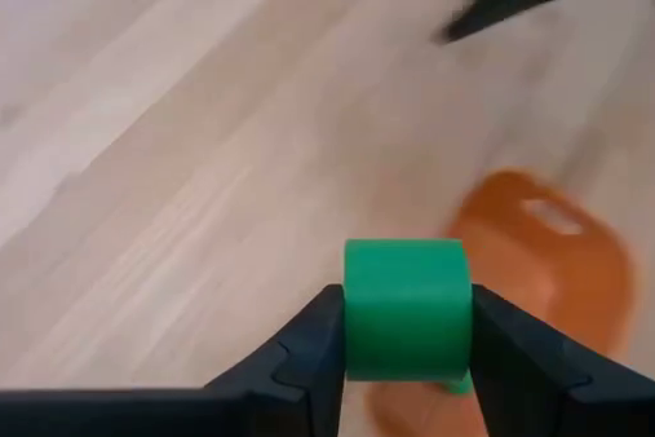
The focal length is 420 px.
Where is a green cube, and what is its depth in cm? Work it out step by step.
Pixel: (407, 310)
Opposite edges: (407, 239), (407, 382)
Apparent size = 382 − 239 = 143 px
Real size ≈ 3.4 cm
Distance from the camera = focal length × real size / apparent size = 420 × 3.4 / 143 = 10.0 cm
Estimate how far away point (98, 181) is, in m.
0.230
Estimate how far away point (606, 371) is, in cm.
6.3
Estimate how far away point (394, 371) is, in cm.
9.7
